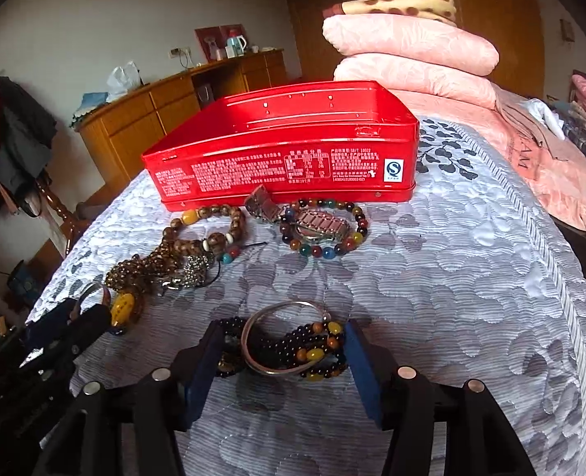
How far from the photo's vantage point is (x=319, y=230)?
0.571 ft

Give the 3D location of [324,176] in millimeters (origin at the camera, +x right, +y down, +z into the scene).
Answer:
(25, -47, 190)

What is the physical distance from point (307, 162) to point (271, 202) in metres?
0.045

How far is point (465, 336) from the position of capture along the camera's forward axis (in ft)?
0.345

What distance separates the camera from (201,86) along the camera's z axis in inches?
64.06

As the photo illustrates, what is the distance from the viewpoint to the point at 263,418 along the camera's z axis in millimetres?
94

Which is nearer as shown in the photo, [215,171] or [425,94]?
[215,171]

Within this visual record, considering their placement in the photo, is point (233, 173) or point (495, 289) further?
point (233, 173)

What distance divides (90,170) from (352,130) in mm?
1986

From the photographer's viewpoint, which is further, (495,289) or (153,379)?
(495,289)

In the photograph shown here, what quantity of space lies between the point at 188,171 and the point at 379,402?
8.40 inches

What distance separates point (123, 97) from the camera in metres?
1.082

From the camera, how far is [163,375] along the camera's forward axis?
0.066 meters

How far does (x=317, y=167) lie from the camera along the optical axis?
0.185 m

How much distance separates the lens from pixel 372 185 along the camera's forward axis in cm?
18.8

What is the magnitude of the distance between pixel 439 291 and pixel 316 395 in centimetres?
9.1

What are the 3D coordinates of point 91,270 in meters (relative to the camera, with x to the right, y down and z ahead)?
(-0.203, 0.028, 0.194)

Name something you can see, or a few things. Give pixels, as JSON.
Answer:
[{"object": "multicolored bead bracelet", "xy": [323, 231]}, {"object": "black bead bracelet", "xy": [303, 345]}]
